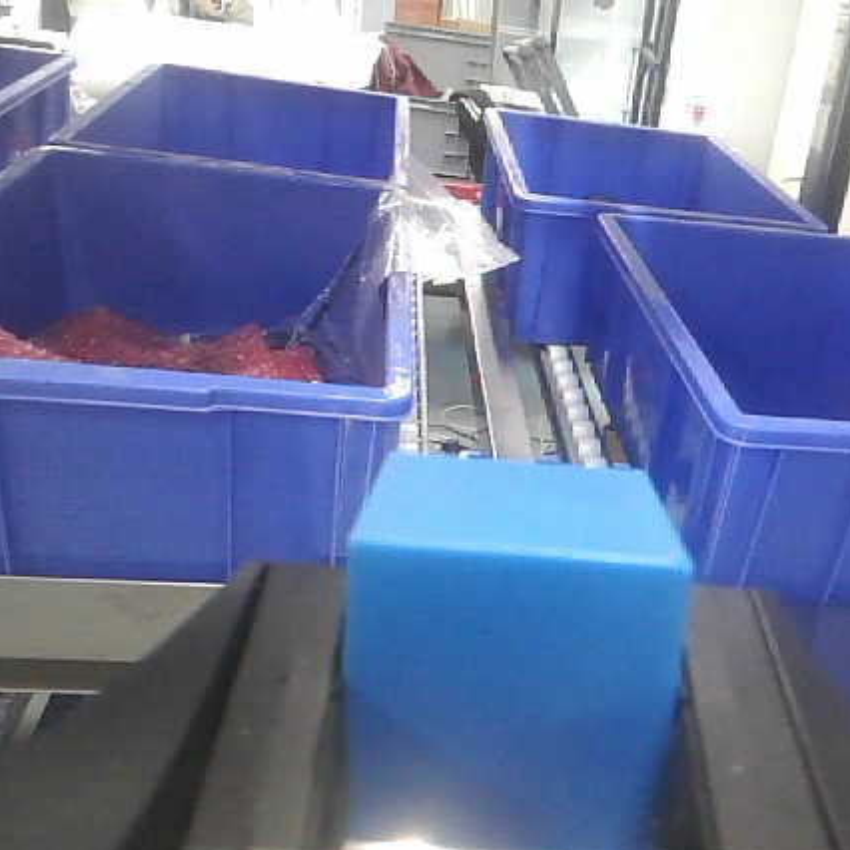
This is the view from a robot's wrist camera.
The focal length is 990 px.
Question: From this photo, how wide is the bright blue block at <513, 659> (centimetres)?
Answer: About 3.2 centimetres

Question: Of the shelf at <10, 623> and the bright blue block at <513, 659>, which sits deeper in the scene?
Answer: The shelf

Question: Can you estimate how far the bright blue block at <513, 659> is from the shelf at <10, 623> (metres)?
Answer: About 0.604 metres

